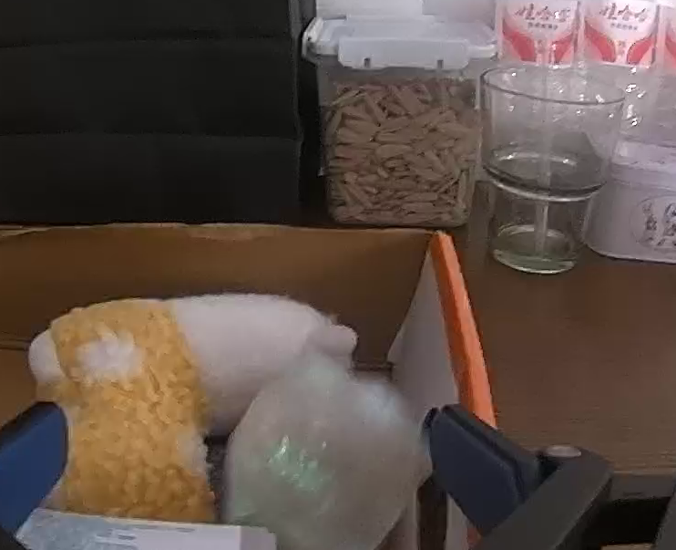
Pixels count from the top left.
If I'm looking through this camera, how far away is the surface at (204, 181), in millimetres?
About 437 millimetres.

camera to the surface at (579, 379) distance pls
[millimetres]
About 310 millimetres from the camera.

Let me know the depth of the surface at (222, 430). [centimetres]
It's 23.4 centimetres away.

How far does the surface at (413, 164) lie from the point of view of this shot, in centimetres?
Approximately 42.9 centimetres.

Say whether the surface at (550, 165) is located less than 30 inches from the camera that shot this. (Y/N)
Y.

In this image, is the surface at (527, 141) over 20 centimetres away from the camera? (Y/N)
Y.

